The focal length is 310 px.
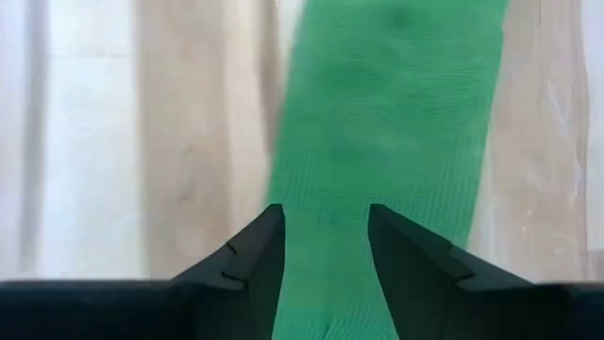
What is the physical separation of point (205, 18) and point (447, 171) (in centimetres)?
14.5

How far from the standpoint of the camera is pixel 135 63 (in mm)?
151

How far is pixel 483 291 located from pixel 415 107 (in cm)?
11.9

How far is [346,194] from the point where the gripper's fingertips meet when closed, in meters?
0.047

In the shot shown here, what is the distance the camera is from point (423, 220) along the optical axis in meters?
0.155

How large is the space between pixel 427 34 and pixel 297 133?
0.275ft

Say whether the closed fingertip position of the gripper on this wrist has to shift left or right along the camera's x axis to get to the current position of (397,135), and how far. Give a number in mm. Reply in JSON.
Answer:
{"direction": "right", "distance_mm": 39}

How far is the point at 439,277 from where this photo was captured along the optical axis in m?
0.063

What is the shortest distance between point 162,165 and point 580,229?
0.703ft

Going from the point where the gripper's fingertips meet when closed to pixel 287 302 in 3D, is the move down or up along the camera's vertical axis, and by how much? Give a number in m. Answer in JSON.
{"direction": "down", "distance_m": 0.048}

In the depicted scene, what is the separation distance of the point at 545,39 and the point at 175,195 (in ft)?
0.674

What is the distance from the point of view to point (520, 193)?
0.156 meters

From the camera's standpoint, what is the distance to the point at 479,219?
0.155m

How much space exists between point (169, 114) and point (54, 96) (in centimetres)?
5.7

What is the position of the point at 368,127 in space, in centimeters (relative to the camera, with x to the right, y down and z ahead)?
(3.4, -2.1, 15.5)

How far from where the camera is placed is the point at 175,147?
151 mm

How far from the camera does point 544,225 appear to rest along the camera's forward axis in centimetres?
15.6

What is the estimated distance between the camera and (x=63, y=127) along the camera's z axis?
0.489 feet

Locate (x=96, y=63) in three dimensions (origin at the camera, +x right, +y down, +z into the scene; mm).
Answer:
(-101, -52, 150)

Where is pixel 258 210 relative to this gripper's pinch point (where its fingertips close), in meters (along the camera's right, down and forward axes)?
(-0.032, 0.002, 0.043)

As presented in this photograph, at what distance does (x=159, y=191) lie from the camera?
0.493 feet

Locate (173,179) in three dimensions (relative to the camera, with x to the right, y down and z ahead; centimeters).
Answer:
(-6.3, 0.6, 15.1)
